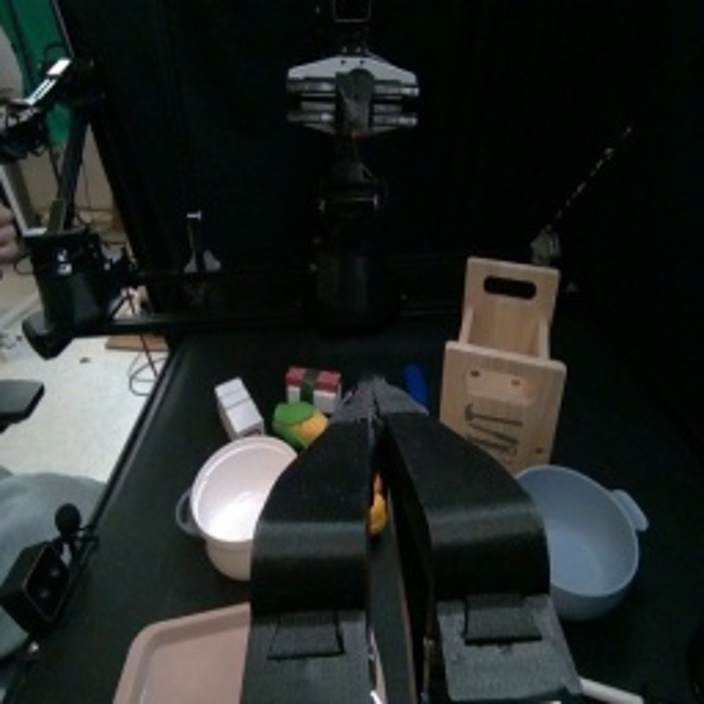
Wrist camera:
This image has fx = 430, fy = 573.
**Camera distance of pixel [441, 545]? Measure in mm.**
72

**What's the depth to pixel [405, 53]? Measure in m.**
0.711

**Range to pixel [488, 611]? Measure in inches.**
2.8

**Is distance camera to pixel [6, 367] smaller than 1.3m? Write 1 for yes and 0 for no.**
0

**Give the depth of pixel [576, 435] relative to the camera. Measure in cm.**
58.3

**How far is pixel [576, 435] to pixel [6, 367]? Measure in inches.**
98.1

